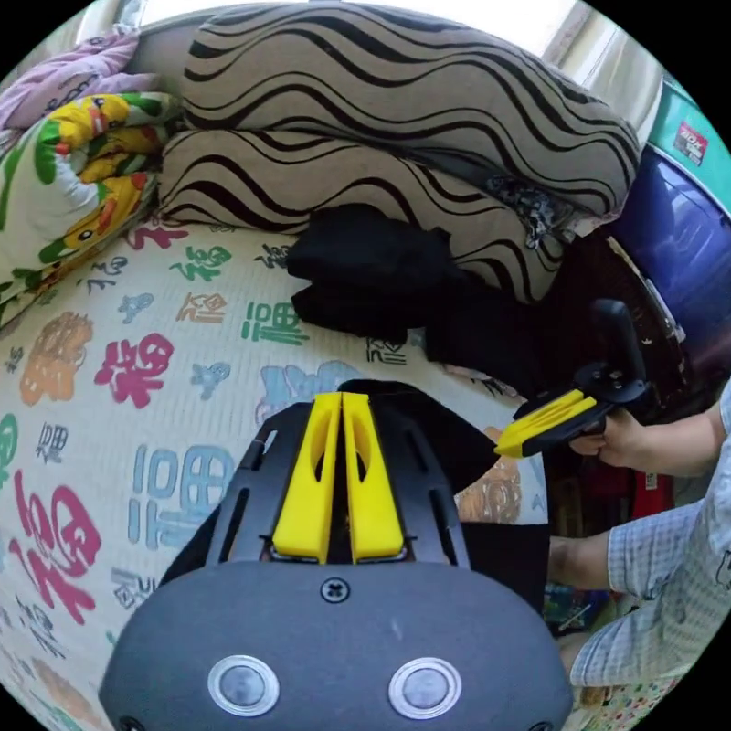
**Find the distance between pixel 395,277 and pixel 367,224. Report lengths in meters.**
0.136 m.

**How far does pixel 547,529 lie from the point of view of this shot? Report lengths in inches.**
15.2 in.

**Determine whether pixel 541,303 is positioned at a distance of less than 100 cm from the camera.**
Yes.

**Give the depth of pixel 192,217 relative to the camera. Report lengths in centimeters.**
44.1 cm.

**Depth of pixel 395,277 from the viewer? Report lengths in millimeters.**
350 mm.

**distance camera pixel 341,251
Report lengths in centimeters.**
35.2 cm.

